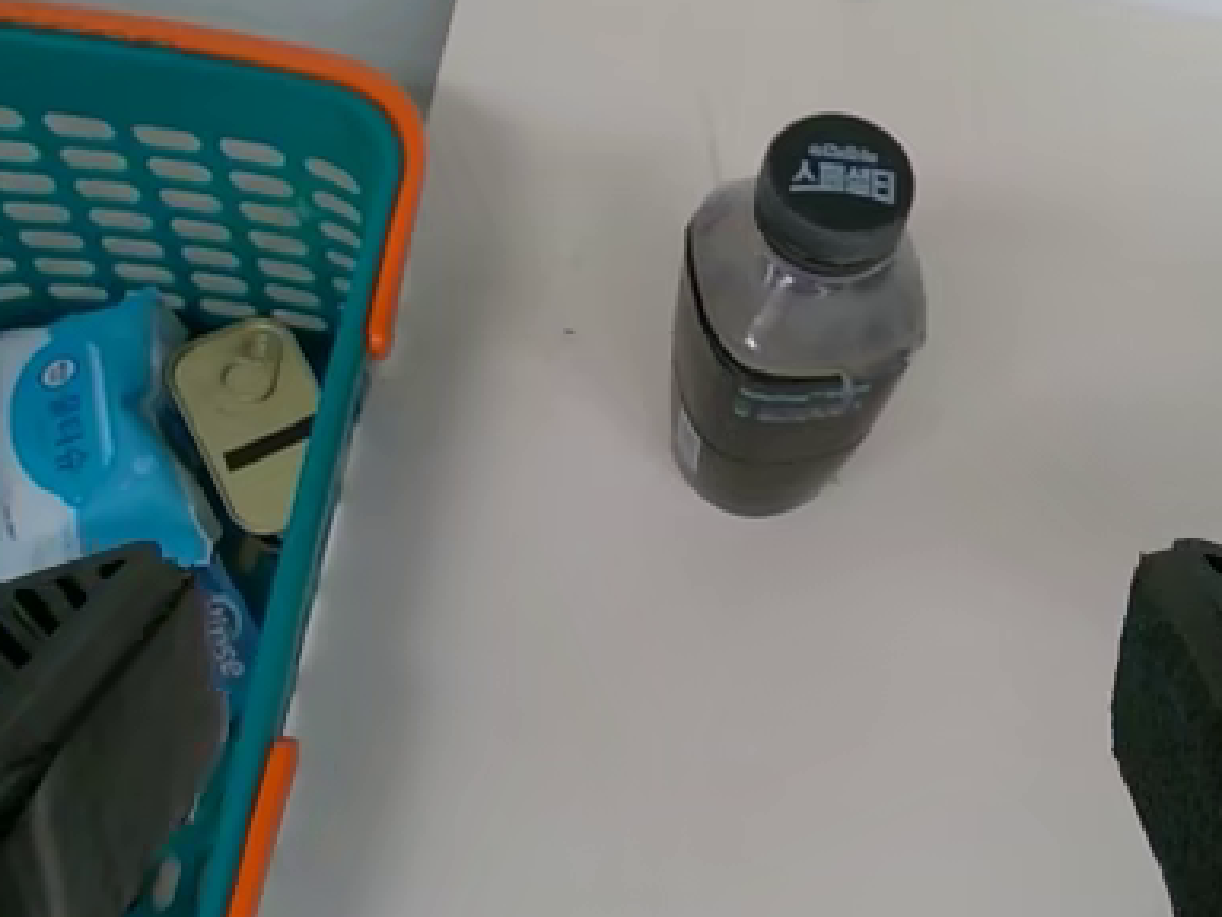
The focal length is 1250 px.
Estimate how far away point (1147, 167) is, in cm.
53.9
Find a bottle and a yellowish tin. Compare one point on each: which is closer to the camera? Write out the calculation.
Bottle: pixel (800, 329), depth ≈ 33.4 cm
Yellowish tin: pixel (249, 421), depth ≈ 53.4 cm
Depths: 33.4 < 53.4
Closer: bottle
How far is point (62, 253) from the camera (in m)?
0.547
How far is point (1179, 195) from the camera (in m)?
0.535
